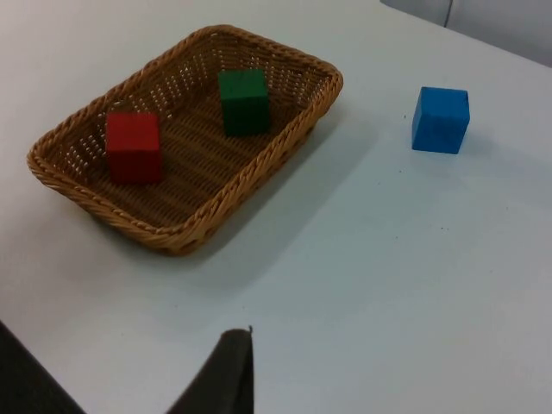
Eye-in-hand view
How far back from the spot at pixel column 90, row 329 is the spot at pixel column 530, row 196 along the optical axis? Roughly 10.0 cm.
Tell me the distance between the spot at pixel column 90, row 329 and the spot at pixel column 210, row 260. Roughly 11.6 cm.
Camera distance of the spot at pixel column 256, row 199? Roughly 53.1 cm.
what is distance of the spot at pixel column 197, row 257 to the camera Roughly 48.3 cm.
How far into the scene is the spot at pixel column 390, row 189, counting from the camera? Roughly 54.1 cm.
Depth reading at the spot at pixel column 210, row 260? Roughly 48.1 cm.
